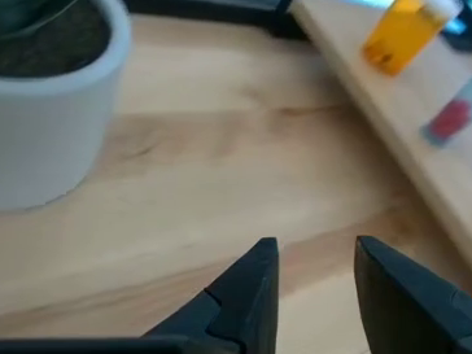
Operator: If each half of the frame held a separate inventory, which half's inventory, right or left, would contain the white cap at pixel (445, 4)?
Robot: Right.
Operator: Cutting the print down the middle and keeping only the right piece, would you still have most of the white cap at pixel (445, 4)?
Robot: Yes.
